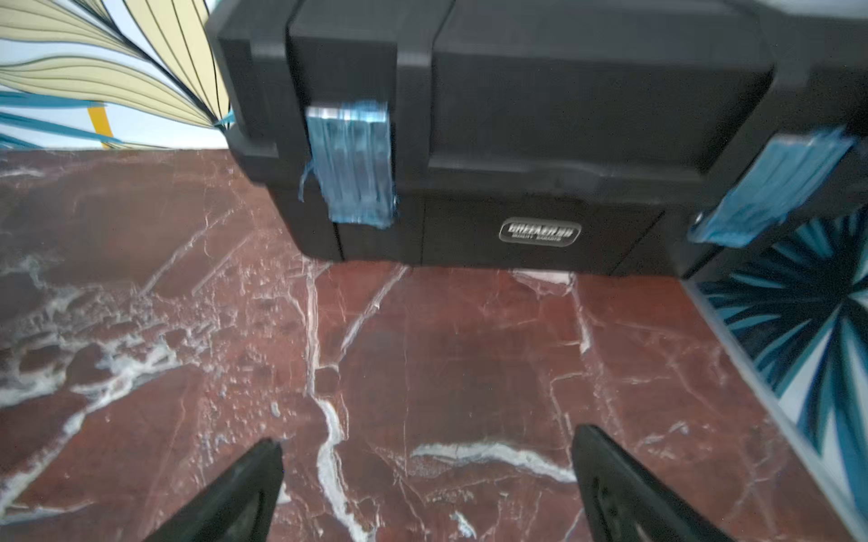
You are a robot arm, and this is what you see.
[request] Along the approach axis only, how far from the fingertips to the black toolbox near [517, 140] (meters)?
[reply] 0.124 meters or so.
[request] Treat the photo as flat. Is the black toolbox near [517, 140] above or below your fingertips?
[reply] In the photo, the black toolbox near [517, 140] is above the fingertips.
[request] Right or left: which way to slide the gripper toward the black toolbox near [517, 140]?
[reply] For the black toolbox near [517, 140], it's right.
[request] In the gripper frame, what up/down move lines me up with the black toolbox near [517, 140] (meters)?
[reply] It's 0.070 meters up.
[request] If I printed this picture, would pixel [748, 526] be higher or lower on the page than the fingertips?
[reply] Pixel [748, 526] is lower in the picture.
